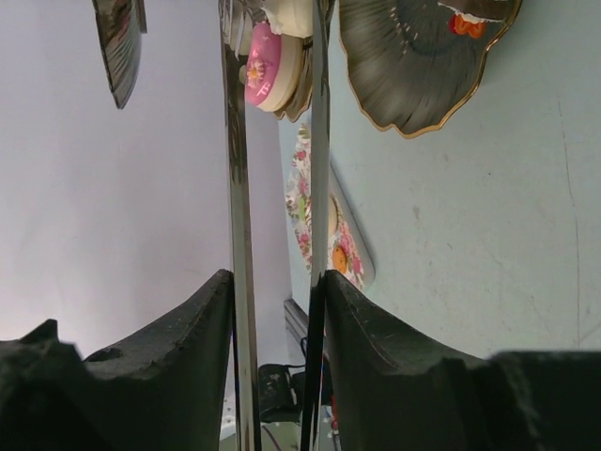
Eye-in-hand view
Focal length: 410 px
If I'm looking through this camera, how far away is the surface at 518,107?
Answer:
around 0.28 meters
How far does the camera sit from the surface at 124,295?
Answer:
around 0.89 meters
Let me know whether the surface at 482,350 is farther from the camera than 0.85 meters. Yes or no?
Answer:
no
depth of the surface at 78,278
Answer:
around 0.85 meters
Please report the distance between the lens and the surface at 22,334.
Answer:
around 0.84 meters
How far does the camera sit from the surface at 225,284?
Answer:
around 0.13 meters
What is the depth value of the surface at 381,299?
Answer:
around 0.50 meters
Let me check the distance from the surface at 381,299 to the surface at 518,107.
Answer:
around 0.29 meters
